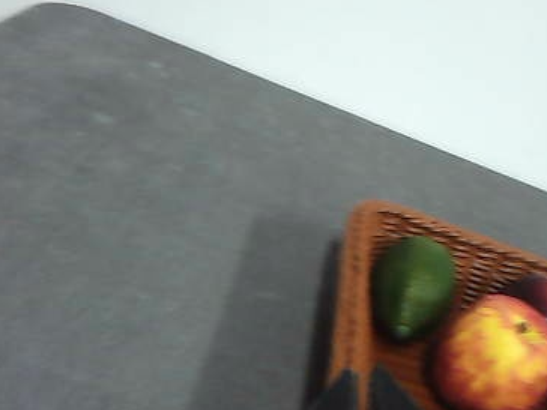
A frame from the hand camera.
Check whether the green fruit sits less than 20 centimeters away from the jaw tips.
no
